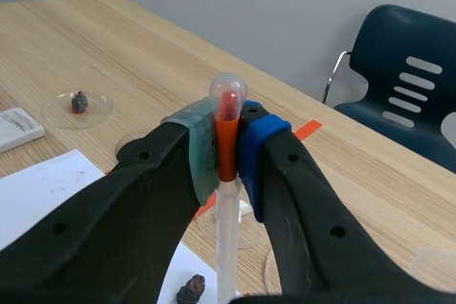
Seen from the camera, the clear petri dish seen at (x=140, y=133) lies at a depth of 20.3 inches.
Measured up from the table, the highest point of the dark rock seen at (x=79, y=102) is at 0.6 inches.
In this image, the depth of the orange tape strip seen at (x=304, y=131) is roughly 23.6 inches.
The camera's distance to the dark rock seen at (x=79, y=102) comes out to 20.8 inches.
